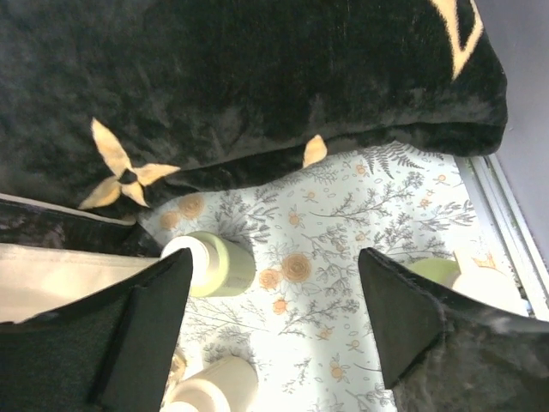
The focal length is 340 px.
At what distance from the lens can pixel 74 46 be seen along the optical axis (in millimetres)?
302

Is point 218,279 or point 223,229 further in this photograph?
point 223,229

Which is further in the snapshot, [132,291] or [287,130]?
[287,130]

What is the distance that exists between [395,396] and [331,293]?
344 mm

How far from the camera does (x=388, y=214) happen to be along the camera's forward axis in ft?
1.482

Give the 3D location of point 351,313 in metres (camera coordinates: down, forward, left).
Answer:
(0.133, 0.430, -0.095)

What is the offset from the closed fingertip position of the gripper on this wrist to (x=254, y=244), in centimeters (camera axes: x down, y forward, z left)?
(3.0, 32.5, 3.2)

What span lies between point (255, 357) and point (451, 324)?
41.1 centimetres

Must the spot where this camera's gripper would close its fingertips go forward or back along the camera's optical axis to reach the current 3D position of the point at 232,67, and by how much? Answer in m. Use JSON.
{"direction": "forward", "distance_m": 0.158}

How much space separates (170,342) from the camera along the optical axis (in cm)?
11.7

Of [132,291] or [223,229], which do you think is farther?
[223,229]

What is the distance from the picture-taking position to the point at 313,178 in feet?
1.579

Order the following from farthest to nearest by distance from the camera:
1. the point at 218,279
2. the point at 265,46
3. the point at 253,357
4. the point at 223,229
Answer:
1. the point at 223,229
2. the point at 253,357
3. the point at 218,279
4. the point at 265,46

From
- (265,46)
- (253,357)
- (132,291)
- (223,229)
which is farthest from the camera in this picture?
(223,229)

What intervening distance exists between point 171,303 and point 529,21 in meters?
0.471

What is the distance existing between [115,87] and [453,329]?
1.122 ft

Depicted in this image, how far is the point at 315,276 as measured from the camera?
0.449 metres

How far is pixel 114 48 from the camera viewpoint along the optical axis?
301mm

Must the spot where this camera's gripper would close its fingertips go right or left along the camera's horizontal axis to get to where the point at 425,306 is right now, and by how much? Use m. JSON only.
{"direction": "right", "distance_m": 0.037}

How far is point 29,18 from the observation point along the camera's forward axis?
1.000 feet

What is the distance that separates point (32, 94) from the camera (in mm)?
317

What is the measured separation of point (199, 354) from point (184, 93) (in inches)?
13.17

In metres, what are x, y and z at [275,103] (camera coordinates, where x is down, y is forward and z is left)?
(-0.106, 0.333, 0.002)

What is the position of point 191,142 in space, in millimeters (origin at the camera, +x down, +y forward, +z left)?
(-72, 355, 91)

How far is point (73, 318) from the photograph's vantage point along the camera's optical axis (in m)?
0.071

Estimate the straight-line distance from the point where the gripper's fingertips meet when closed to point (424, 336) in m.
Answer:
0.078

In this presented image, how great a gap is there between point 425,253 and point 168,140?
34.2cm
